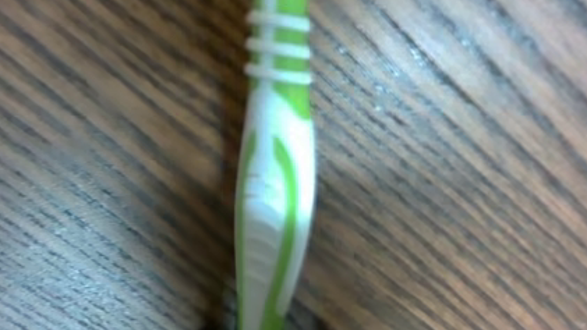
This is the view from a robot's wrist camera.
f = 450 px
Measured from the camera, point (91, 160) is 7.8cm away.
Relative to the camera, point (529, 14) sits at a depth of 7.7cm.
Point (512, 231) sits 9.0cm from the camera.
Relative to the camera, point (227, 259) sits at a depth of 8.7cm.
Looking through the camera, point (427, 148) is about 8.3cm away.
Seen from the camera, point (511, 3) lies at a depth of 7.7cm.
